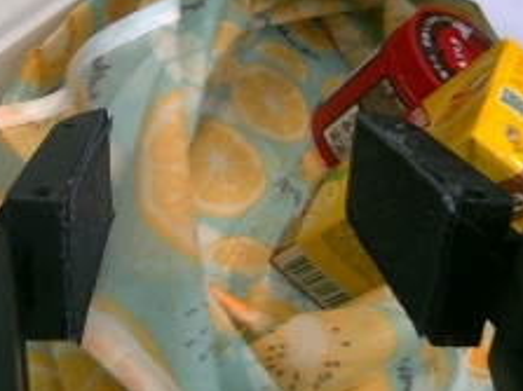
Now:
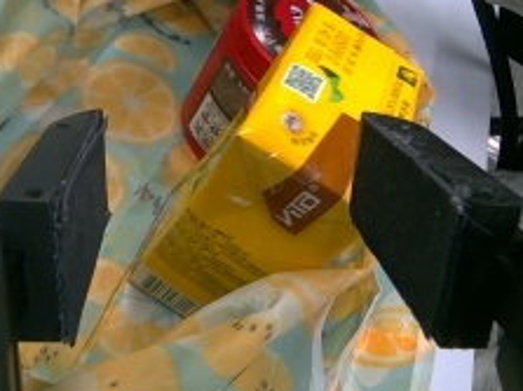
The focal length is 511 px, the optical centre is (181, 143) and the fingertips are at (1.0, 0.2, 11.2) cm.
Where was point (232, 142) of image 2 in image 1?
[463, 142]
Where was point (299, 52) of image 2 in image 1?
[506, 77]
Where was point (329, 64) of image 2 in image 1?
out of view
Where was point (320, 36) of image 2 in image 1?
[518, 66]
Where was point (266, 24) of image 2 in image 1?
[431, 50]
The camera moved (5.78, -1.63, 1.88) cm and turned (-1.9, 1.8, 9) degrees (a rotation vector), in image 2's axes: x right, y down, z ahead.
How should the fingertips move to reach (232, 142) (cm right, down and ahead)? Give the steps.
In image 1: (463, 142)
Lens distortion: small
Without the rotation = (463, 142) rotated by (1.9, -1.8, -9) degrees = (438, 83)
Shift in x = 438 - 232 = 206 px
Pixels from centre = 438 - 181 = 257 px
Depth = (focal length · move right - pixels from centre · move ahead) / shift = (511 · 5.78 - 257 · 1.88) / 206 = (2953.58 - 483.16) / 206 = 2470.42 / 206 = 12.0 cm
Right of the camera = (x - centre x) · depth / focal length = (232 - 181) · 12.0 / 511 = 1.2 cm
Down from the camera = (y - centre y) · depth / focal length = (142 - 143) · 12.0 / 511 = 0.0 cm
Offset = (right, down, depth) - fingertips = (1.2, 0.0, 12.0) - (1.0, 0.2, 11.2) = (0.2, -0.2, 0.8) cm
If I closed now, would that point be between the fingertips? maybe
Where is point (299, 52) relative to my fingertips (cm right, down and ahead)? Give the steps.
In image 1: (506, 77)
Lens distortion: small
Without the rotation = (506, 77) rotated by (1.9, -1.8, -9) degrees = (471, 13)
Shift in x = 471 - 299 = 172 px
Pixels from centre = 471 - 181 = 290 px
Depth = (focal length · move right - pixels from centre · move ahead) / shift = (511 · 5.78 - 290 · 1.88) / 172 = (2953.58 - 545.2) / 172 = 2408.38 / 172 = 14.0 cm
Right of the camera = (x - centre x) · depth / focal length = (299 - 181) · 14.0 / 511 = 3.2 cm
Down from the camera = (y - centre y) · depth / focal length = (52 - 143) · 14.0 / 511 = -2.5 cm
Offset = (right, down, depth) - fingertips = (3.2, -2.5, 14.0) - (1.0, 0.2, 11.2) = (2.2, -2.7, 2.8) cm
If I closed now, would that point be between the fingertips? no
